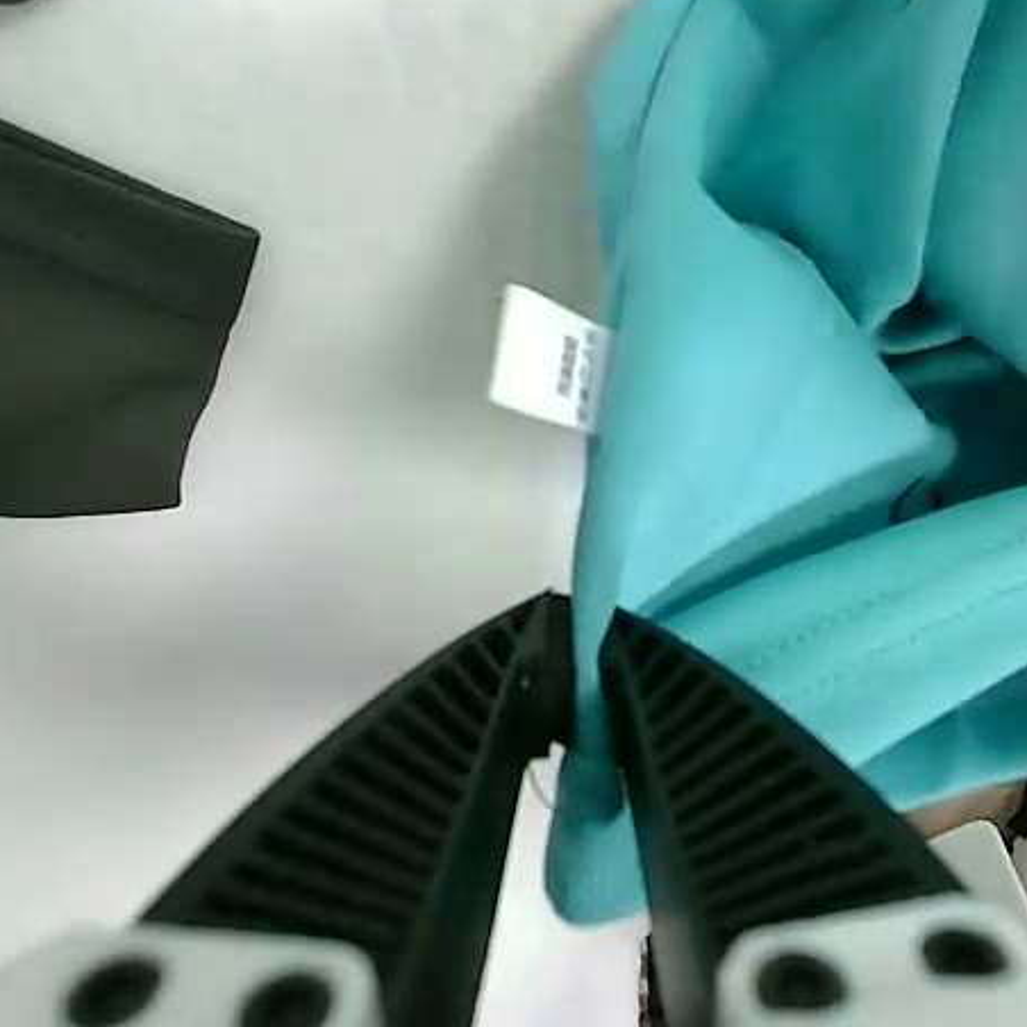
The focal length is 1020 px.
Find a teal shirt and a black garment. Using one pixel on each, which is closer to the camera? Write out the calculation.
Teal shirt: pixel (980, 221), depth ~ 16.1 cm
Black garment: pixel (76, 294), depth ~ 18.2 cm
Comparison: 16.1 < 18.2
Closer: teal shirt
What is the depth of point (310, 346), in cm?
19.5
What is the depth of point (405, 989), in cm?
7.6
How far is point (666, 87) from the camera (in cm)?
15.5
